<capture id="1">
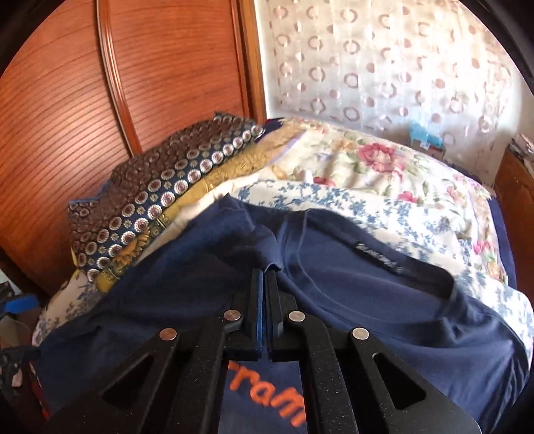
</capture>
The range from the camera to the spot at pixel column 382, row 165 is 31.3 inches.
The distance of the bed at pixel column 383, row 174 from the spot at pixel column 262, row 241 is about 31.3 inches.
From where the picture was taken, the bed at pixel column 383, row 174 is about 29.3 inches away.
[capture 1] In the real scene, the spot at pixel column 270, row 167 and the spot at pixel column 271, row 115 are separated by 60.9 inches, point to point.
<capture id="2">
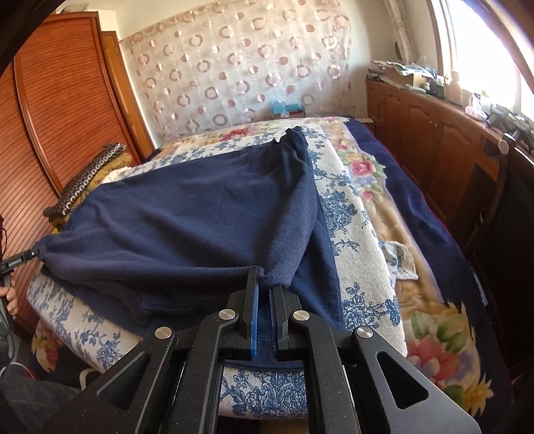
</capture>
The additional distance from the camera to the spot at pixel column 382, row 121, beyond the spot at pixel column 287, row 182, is 49.7 inches.
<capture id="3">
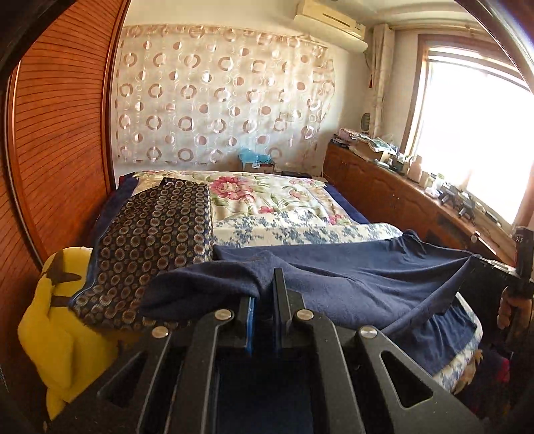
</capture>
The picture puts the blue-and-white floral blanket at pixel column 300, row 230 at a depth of 18.3 inches.
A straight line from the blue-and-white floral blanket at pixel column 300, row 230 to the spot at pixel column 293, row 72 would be 76.2 inches long.
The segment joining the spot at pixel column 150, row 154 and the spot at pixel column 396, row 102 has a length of 102.2 inches.
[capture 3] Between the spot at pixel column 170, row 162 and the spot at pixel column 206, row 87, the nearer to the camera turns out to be the spot at pixel column 206, row 87.
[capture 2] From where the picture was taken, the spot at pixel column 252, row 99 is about 71.6 inches away.
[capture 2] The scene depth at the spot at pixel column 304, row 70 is 61.4 inches.
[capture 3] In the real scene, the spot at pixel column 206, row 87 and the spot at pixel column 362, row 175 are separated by 66.1 inches, point to point.
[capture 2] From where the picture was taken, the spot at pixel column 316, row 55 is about 56.2 inches away.
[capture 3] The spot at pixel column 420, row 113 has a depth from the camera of 55.3 inches.
